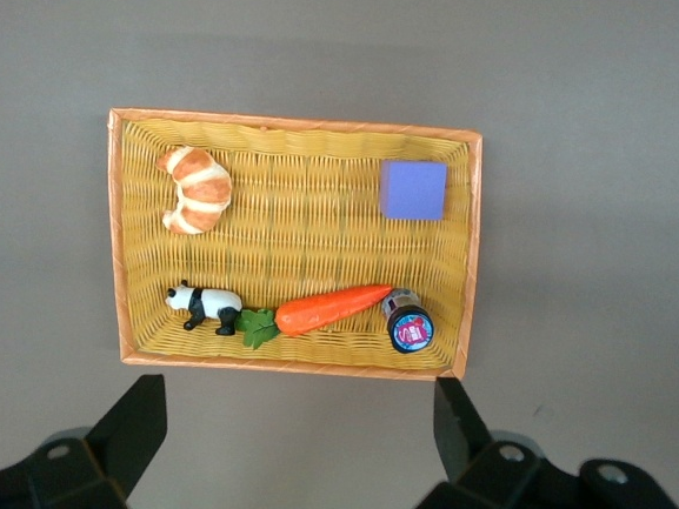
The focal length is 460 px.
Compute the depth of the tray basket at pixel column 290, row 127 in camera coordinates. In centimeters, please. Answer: The depth is 48.0 cm.
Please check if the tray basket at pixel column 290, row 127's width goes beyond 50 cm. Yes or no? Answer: no
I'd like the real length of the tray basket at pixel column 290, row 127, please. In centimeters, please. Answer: Best guess, 40.1 cm.
